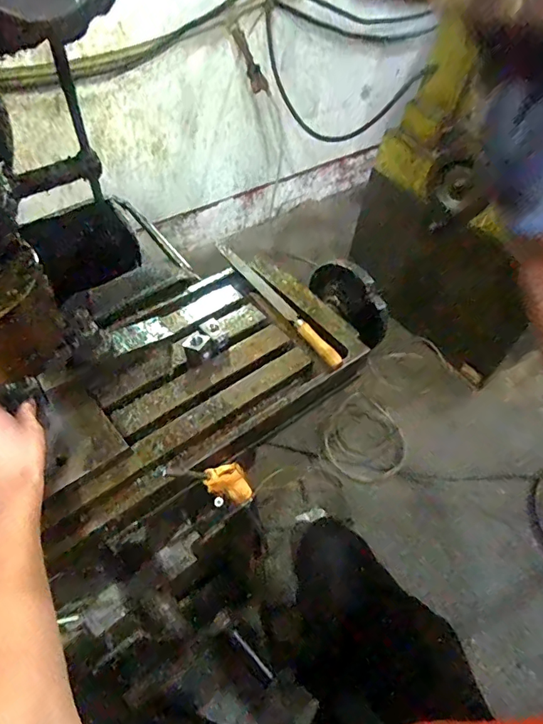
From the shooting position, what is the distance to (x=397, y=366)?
1.657 metres

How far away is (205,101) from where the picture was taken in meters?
1.684

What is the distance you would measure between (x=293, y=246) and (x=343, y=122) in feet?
2.043

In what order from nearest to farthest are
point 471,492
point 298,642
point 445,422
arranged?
point 298,642 < point 471,492 < point 445,422

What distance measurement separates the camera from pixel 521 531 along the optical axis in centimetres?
139.5

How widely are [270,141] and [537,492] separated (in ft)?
5.312

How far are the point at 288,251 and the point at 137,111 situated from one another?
86.8 cm

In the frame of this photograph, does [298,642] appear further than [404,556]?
No

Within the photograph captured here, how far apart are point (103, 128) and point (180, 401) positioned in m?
1.324

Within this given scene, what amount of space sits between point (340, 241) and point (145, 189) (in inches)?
32.21

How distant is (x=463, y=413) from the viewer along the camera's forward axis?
160.8 cm

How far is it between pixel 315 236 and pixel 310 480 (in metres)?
1.165

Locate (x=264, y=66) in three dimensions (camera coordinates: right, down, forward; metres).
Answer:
(-0.027, -1.016, 1.687)

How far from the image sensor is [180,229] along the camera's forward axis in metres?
2.043

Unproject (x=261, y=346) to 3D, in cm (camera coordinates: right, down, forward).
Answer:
(-1.4, -1.8, 60.6)

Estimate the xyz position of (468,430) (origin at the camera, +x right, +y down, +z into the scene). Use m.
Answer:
(0.667, 0.239, 1.605)

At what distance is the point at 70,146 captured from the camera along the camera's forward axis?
1.475 meters

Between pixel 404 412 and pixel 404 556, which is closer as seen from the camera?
pixel 404 556

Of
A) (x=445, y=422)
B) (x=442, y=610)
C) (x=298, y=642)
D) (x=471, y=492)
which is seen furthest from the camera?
(x=445, y=422)

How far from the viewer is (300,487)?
1.241 metres

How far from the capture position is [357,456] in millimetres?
1484

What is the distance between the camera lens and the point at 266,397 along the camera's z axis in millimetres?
570

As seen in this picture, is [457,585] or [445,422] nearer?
[457,585]
